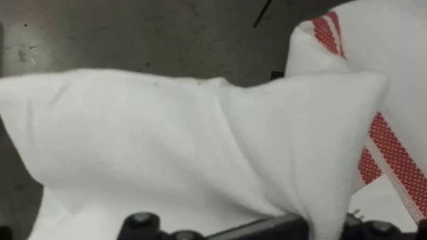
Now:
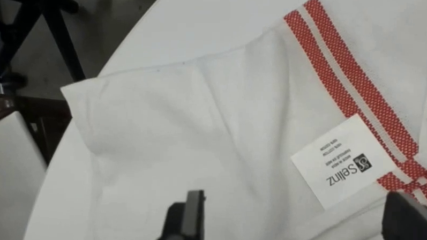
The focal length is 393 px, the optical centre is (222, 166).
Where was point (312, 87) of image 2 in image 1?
out of view
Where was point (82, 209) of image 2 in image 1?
out of view
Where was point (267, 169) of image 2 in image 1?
out of view
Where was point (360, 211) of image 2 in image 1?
out of view
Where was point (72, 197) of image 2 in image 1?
out of view
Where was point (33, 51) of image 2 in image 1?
out of view
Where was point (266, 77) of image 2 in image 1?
out of view
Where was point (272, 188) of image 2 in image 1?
out of view
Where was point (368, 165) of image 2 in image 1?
out of view
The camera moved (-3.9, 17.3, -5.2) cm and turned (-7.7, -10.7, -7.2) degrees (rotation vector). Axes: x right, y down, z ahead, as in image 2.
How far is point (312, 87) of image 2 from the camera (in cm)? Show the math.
Same point in image 1: out of view, so can't triangulate
Estimated depth ≈ 27.9 cm
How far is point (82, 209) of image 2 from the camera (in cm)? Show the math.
Same point in image 1: out of view, so can't triangulate
Estimated depth ≈ 35.8 cm
